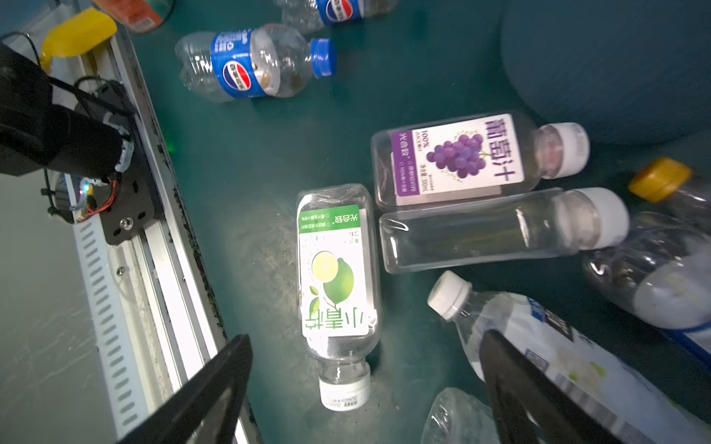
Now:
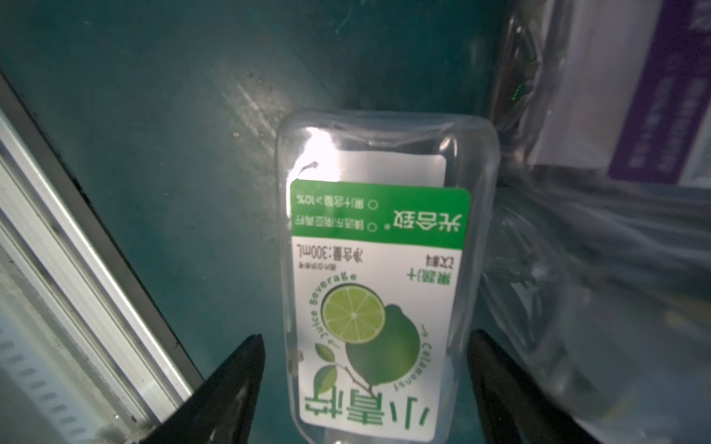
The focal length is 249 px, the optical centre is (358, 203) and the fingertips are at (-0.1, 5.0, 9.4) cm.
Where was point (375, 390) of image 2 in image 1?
[337, 306]
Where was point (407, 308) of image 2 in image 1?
[345, 258]
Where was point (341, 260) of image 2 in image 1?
[318, 241]
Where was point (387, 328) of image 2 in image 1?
[339, 270]
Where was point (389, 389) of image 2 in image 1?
[343, 305]
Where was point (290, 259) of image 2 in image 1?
[298, 244]
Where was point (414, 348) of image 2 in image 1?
[352, 279]
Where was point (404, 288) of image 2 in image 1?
[344, 248]
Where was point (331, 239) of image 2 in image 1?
[314, 232]
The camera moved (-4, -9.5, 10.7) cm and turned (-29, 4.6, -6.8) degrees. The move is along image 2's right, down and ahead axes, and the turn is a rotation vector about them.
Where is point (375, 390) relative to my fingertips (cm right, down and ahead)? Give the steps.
Same point in image 1: (337, 306)
Lens distortion: small
With the camera's turn undone = (337, 306) rotated by (29, -4.6, 6.8) degrees = (314, 171)
Parallax in y = 171 - 390 = -219 px
Pixels from centre = 171 - 203 = -32 px
Depth = (focal length * move down - pixels from centre * move ahead) / parallax = (249 * (-9.5) - (-32) * 10.7) / (-219) = (-2365.5 - (-342.4)) / (-219) = -2023.1 / (-219) = 9.2 cm
Right of the camera: about 0.6 cm
Down from the camera: about 6.5 cm
From the fingertips = (right, down, depth) - fingertips = (0.6, 6.5, 9.2) - (-0.1, 5.0, 9.4) = (0.7, 1.5, -0.2) cm
Between the fingers? maybe
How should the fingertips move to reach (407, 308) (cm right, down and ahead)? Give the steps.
Same point in image 1: (345, 258)
Lens distortion: small
With the camera's turn undone = (345, 258) rotated by (29, -4.6, 6.8) degrees = (325, 126)
Parallax in y = 126 - 308 = -182 px
Pixels from centre = 126 - 203 = -77 px
Depth = (focal length * move down - pixels from centre * move ahead) / parallax = (249 * (-9.5) - (-77) * 10.7) / (-182) = (-2365.5 - (-823.9)) / (-182) = -1541.6 / (-182) = 8.5 cm
Right of the camera: about 1.7 cm
Down from the camera: about 3.4 cm
From the fingertips = (right, down, depth) - fingertips = (1.7, 3.4, 8.5) - (-0.1, 5.0, 9.4) = (1.8, -1.6, -0.9) cm
Between the fingers? no
